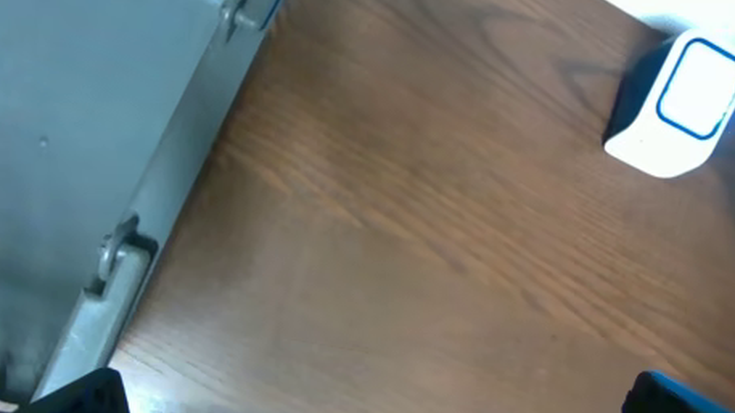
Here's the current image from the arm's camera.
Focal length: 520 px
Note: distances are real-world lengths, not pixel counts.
The segment joining pixel (523, 341) and pixel (216, 188) has a length of 329 mm.
Measured from the camera, pixel (216, 188) is 470 mm away.
Measured point to point, pixel (697, 201) and pixel (525, 219) are 218 mm apart.
The camera sees pixel (372, 323) at a depth of 482 mm.
Measured from the camera, pixel (523, 341) is 512 mm away.
The camera sees pixel (525, 219) at a depth of 533 mm.
Pixel (697, 201) is at a depth of 583 mm.
Pixel (103, 29) appears at a camera distance of 464 mm.
